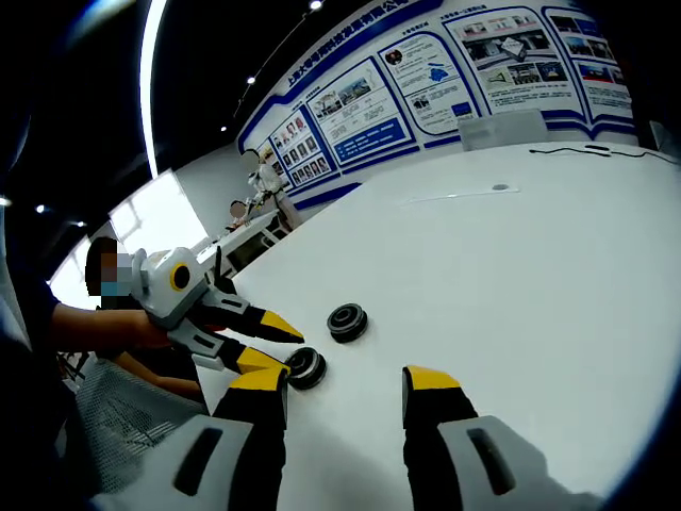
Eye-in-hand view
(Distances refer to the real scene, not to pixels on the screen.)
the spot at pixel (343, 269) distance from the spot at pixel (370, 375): 21.5 cm.
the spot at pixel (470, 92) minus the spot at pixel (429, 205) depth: 81.3 cm.
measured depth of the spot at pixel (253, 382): 8.0 cm.
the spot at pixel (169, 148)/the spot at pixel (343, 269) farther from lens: The spot at pixel (169, 148).
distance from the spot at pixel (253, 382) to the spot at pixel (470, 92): 222.4 cm.
